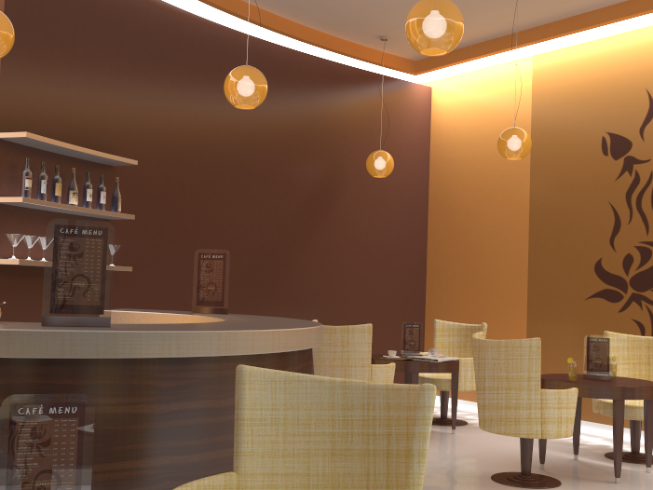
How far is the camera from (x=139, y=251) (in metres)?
7.10

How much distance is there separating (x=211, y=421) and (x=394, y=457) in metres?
1.03

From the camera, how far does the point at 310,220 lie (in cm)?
881

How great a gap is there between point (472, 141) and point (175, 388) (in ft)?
22.7

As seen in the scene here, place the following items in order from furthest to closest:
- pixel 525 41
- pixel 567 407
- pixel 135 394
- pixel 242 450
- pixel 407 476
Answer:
1. pixel 525 41
2. pixel 567 407
3. pixel 135 394
4. pixel 242 450
5. pixel 407 476

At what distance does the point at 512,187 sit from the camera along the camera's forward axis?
897 cm

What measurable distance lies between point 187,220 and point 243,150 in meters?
1.02

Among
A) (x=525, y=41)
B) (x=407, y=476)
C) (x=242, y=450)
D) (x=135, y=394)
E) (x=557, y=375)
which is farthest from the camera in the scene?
(x=525, y=41)

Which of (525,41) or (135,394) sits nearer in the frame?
(135,394)

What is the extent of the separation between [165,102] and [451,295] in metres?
4.09

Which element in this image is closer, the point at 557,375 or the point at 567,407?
the point at 567,407

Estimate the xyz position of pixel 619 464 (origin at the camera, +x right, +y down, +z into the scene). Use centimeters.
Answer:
(206, 154, 581)

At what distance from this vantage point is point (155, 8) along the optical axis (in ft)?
23.8

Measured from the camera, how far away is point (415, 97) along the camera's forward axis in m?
9.90

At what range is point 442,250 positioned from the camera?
9.76 meters

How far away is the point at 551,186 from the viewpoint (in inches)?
337

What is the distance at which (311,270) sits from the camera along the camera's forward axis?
8814 mm

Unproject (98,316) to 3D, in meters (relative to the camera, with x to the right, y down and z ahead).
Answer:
(-0.89, 0.28, 3.23)

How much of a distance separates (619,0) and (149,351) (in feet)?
20.1

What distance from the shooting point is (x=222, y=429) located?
3.34m

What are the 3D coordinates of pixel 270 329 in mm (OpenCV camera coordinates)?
(-240, 362, 3546)

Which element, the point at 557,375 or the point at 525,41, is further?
the point at 525,41

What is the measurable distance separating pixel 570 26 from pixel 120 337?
6.34 meters
